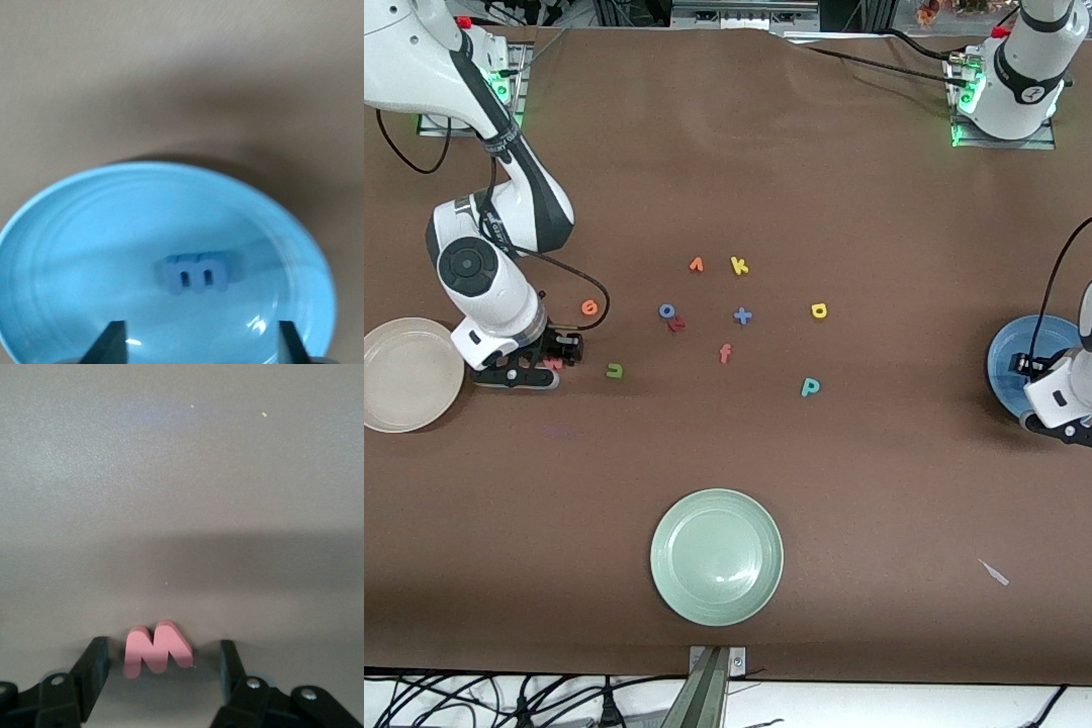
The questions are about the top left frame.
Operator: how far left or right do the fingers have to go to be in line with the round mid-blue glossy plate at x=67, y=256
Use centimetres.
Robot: It's 8.0 cm left.
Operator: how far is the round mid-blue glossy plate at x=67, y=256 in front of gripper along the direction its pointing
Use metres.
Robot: Approximately 0.029 m.
